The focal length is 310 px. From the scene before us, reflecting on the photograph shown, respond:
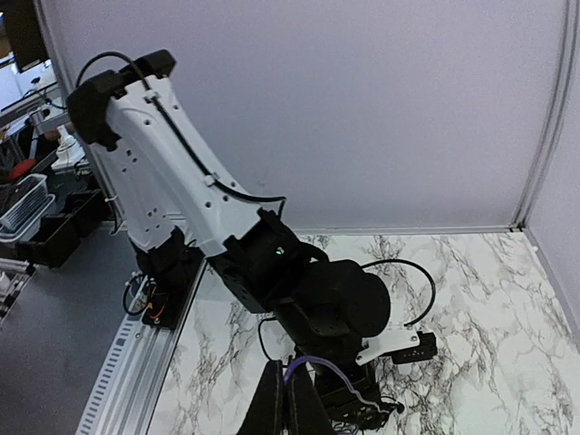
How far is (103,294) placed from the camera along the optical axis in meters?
0.569

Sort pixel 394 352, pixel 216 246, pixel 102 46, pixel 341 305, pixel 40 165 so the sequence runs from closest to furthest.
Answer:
pixel 341 305, pixel 216 246, pixel 394 352, pixel 102 46, pixel 40 165

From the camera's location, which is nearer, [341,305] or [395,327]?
[341,305]

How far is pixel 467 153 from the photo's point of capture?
0.555 meters

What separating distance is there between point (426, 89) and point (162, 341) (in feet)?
2.104

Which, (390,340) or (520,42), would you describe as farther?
(520,42)

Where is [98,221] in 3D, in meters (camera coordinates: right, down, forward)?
(-0.501, 0.018, 0.750)

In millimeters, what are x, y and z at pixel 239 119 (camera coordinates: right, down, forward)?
(-82, -184, 578)

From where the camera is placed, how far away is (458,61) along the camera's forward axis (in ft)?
1.467

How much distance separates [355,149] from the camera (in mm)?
589

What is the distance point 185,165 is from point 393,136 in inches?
16.90

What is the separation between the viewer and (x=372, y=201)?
65.9cm

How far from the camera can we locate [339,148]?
0.591 metres

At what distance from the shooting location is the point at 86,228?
701 millimetres

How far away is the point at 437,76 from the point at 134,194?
1.730 feet

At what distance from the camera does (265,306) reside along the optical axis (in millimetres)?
293

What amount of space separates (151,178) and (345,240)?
1.306 feet

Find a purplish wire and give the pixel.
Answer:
(313,359)
